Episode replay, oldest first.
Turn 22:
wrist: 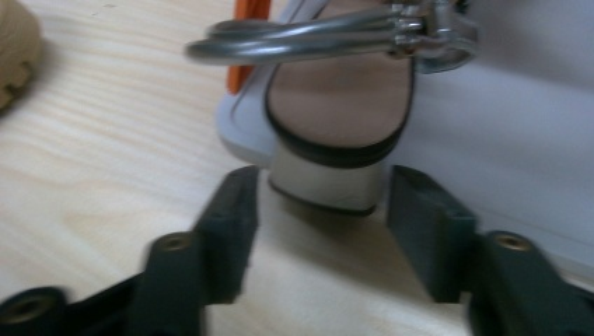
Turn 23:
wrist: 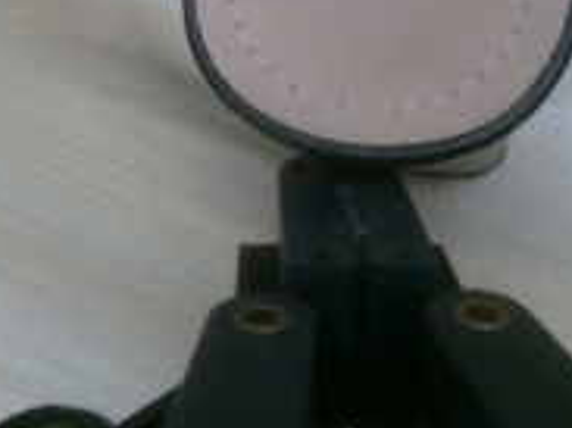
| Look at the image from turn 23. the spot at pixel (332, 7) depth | 0.089 metres |
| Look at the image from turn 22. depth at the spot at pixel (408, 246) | 0.089 metres |
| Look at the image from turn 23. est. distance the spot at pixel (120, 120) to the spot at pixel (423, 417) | 0.091 metres |
